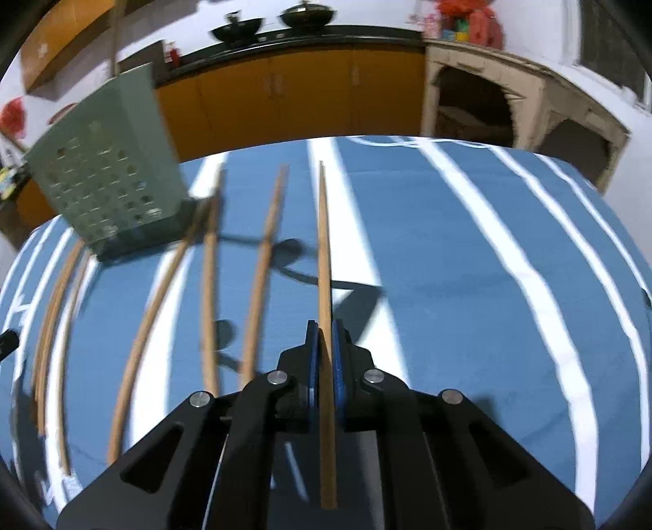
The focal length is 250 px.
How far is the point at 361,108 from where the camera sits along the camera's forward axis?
1.118 meters

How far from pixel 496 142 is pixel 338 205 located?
1.094m

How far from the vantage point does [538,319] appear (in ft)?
0.395

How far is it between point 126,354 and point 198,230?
0.375 feet

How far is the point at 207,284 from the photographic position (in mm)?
151

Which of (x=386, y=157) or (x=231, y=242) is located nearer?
(x=231, y=242)

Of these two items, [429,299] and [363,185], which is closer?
[429,299]

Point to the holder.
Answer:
[106,179]

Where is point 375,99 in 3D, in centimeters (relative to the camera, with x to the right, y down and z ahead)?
(25.4, -85.2, 107.8)

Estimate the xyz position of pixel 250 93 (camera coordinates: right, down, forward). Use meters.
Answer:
(-0.372, -0.839, 0.987)

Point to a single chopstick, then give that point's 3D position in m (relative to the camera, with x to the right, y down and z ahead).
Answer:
(323, 244), at (-0.001, -0.013, 0.168)

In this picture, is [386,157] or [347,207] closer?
[347,207]

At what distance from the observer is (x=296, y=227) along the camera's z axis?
0.602 feet

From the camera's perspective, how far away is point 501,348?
0.374 feet

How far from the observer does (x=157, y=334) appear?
0.130m

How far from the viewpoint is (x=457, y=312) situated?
0.132 metres

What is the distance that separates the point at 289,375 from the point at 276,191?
17.3cm

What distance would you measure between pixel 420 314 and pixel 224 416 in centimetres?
11.2

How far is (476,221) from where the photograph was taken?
18.1 centimetres
